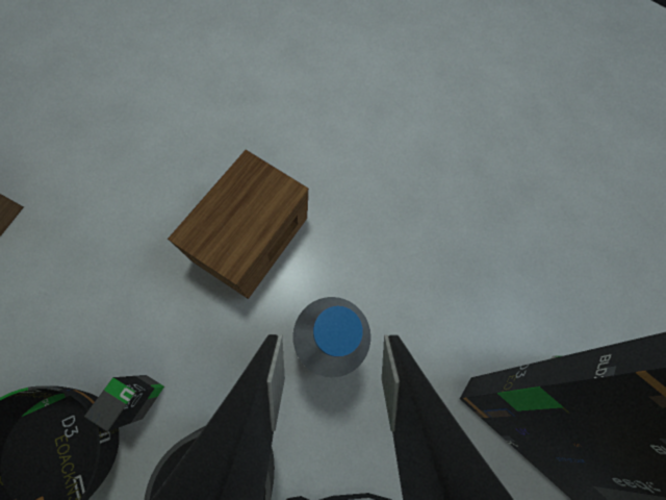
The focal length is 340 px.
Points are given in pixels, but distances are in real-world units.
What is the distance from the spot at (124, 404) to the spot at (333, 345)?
Approx. 0.17 meters.
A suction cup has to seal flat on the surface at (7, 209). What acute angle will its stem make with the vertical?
Approx. 90 degrees.
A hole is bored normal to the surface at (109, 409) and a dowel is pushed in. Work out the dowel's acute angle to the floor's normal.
Approx. 0 degrees.
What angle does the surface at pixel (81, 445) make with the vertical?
Approx. 90 degrees.
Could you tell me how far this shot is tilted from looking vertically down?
Approx. 19 degrees.
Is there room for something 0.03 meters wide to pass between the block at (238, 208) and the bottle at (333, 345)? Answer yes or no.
Yes.
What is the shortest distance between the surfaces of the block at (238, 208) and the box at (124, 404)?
Approx. 0.11 meters.
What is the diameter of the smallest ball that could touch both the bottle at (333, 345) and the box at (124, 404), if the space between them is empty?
Approx. 0.12 meters.
